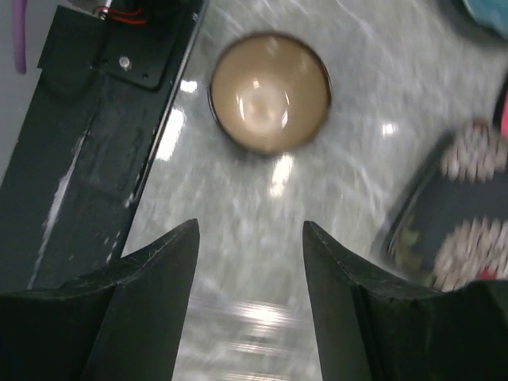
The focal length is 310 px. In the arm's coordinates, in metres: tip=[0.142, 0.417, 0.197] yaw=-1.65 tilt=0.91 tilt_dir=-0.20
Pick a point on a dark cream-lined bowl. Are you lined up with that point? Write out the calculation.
Dark cream-lined bowl: at (271, 94)
Going straight down, the gripper lands at: (230, 211)
Offset right in the picture ≈ 0.041 m
Offset up in the picture ≈ 0.123 m
Picture right, in the arm's axes = (cos(yaw), sin(yaw)) = (cos(-1.65), sin(-1.65)) = (-0.079, -0.997)
Picture up, in the arm's axes = (-sin(yaw), cos(yaw)) = (0.997, -0.079)
Move = offset right · picture right + offset up · picture up = 0.041 · (-0.079, -0.997) + 0.123 · (0.997, -0.079) = (0.119, -0.051) m
Target = tip + move = (0.142, 0.417) + (0.119, -0.051) = (0.261, 0.366) m
Distance to move = √(0.119² + (-0.051)²) = 0.129 m
Lined up (within 0.02 m)? 0.129 ≥ 0.02, so no
